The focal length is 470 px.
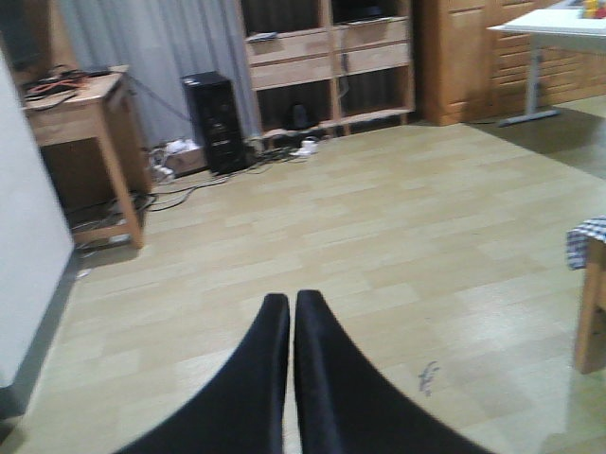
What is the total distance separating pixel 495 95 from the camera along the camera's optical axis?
3436 millimetres

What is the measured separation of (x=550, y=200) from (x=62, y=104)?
217.3 centimetres

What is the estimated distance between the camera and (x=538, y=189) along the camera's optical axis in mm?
2292

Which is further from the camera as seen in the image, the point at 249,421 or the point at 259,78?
the point at 259,78

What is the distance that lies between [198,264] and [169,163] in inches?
47.78

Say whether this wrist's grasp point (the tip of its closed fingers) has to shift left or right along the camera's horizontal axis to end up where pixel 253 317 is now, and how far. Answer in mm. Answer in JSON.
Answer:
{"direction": "left", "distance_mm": 142}

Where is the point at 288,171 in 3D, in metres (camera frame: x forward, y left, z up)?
(2.963, 0.034, 0.230)

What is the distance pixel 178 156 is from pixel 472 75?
6.943ft

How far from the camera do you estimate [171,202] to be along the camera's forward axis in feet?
8.967

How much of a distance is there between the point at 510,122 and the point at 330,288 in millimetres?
2217

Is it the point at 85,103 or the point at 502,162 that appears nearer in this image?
the point at 85,103

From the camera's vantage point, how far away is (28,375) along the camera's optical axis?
4.715 ft

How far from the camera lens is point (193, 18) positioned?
3.272m

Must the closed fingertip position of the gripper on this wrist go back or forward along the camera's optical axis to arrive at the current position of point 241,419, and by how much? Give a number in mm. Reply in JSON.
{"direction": "back", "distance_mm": 54}

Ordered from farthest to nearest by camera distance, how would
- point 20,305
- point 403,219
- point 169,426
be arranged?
1. point 403,219
2. point 20,305
3. point 169,426

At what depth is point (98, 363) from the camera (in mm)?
1528

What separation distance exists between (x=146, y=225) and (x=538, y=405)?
6.402 ft

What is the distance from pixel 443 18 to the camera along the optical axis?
3.123m

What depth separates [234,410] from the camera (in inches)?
2.71

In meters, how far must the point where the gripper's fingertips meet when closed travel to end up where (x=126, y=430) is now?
1.359

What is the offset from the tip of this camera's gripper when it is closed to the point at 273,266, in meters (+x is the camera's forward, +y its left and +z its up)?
(1.821, 0.085, -0.213)

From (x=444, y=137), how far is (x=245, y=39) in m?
1.482

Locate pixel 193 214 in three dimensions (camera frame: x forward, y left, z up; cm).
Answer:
(254.4, 54.4, -3.5)

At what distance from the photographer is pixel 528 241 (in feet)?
6.140

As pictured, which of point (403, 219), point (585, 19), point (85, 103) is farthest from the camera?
point (585, 19)

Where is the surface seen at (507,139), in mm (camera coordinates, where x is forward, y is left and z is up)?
(2998, -1354, 436)

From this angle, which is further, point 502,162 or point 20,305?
point 502,162
